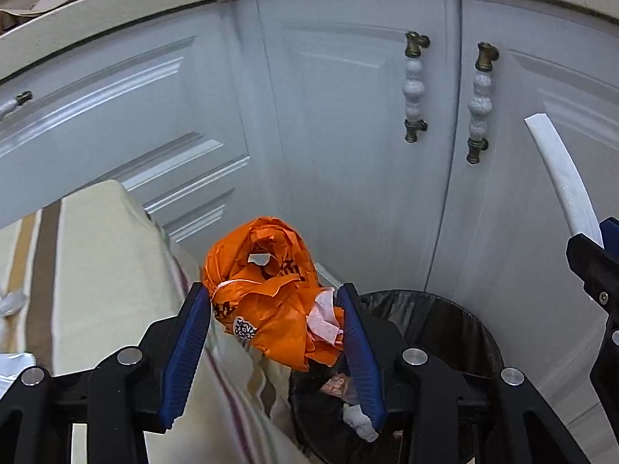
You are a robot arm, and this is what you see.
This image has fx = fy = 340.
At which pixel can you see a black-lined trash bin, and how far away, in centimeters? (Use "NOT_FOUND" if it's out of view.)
<439, 321>, 41 cm
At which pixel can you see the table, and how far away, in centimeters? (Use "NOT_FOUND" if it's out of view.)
<98, 250>, 26 cm
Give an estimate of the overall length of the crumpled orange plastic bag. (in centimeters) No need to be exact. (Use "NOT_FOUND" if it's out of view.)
5 cm
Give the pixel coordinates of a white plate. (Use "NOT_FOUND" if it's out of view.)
NOT_FOUND
